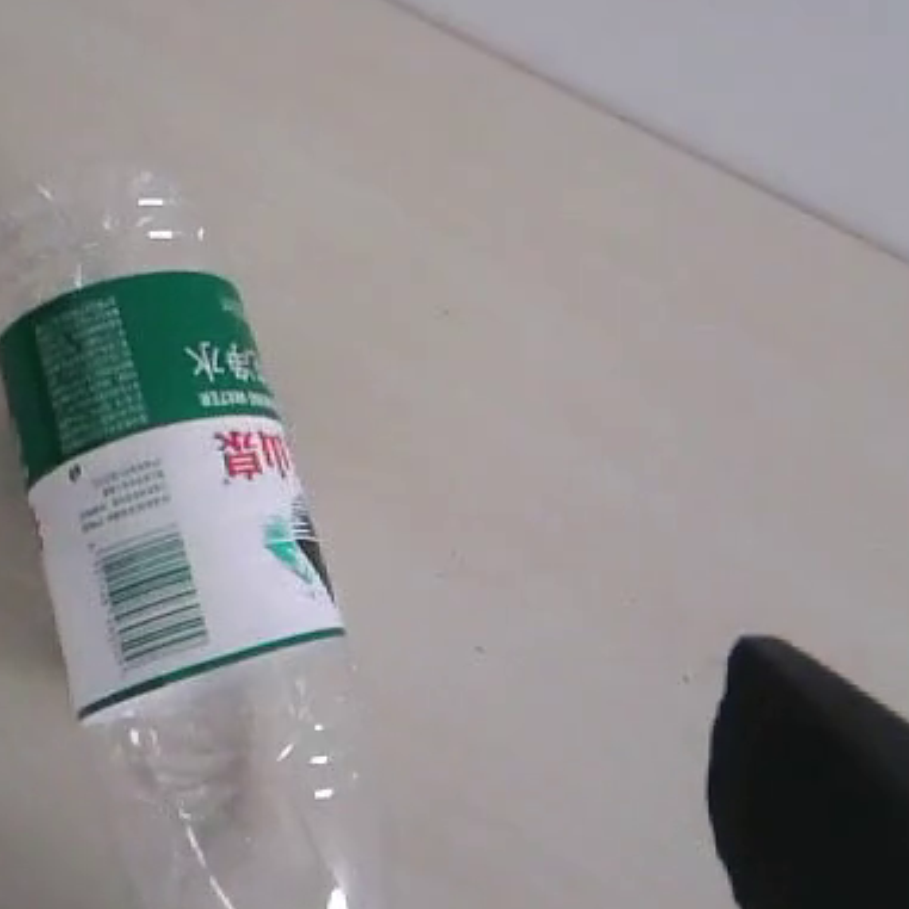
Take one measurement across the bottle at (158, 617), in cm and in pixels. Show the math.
Actual size ~ 5.9 cm
Edge pixels: (60, 640), (327, 579)
Size in the image = sqrt((327 - 60)**2 + (640 - 579)**2) = 274 px
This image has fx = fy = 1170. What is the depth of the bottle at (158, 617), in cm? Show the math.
Distance = focal length * actual size / size in the image = 1170 * 5.9 / 274 = 25.2 cm
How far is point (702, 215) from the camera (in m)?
0.38
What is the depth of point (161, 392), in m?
0.26
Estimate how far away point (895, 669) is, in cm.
33.9
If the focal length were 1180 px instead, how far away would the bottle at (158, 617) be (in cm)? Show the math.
Distance = focal length * actual size / size in the image = 1180 * 5.9 / 274 = 25.4 cm
